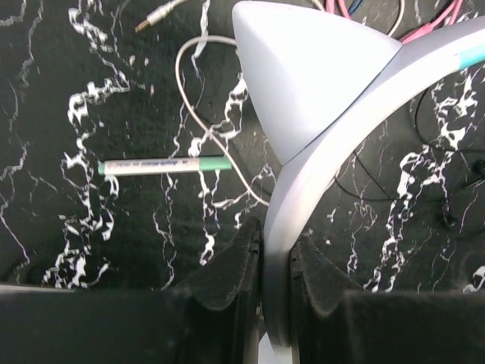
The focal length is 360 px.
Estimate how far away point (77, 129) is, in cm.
31.7
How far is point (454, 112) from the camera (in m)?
0.352
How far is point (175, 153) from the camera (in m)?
0.338
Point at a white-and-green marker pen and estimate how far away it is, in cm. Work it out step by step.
Location: (152, 166)
Endpoints: (98, 168), (230, 164)
Span in pixels = √((230 - 98)² + (168 - 164)²) = 132 px
Actual span ≈ 12.2 cm
Distance = focal length · actual span / span in pixels = 360 · 12.2 / 132 = 33.3 cm
